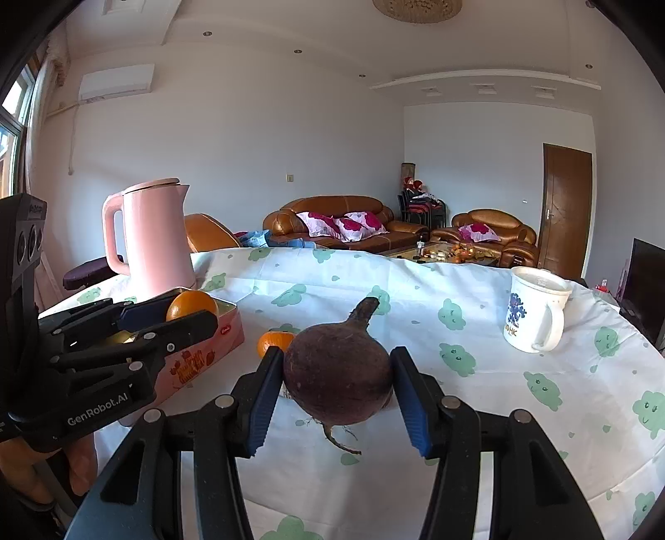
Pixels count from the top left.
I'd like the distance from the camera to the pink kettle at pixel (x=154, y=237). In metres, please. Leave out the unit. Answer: 0.363
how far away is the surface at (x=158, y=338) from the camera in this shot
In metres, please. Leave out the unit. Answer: 0.109
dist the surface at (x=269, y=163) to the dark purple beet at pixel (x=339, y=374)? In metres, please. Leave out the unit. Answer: 3.031
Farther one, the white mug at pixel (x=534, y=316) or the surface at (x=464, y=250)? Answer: surface at (x=464, y=250)
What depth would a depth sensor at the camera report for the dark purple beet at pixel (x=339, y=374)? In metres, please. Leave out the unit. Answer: 0.095
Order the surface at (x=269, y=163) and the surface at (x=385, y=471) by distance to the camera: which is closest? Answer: surface at (x=385, y=471)
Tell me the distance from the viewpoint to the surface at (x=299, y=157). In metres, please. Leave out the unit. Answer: 2.890
